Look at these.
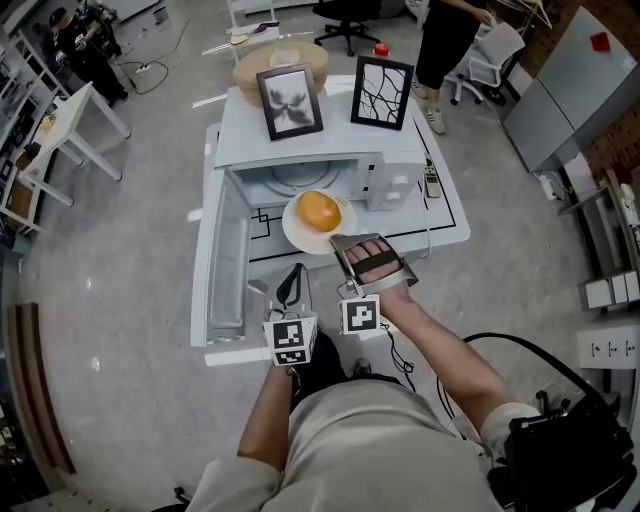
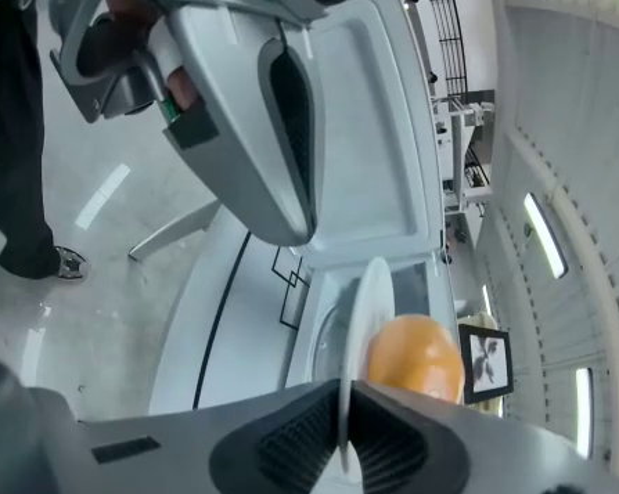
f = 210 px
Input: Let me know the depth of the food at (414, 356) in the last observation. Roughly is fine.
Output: 10 cm.
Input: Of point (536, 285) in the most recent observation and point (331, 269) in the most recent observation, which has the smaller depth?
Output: Point (331, 269) in the most recent observation.
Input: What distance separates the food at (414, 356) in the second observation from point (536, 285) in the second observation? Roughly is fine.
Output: 372 cm.
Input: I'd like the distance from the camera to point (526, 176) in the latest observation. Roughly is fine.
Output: 190 cm.
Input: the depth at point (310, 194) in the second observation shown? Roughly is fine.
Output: 10 cm.
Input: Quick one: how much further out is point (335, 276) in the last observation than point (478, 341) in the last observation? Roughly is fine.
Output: 16 cm.
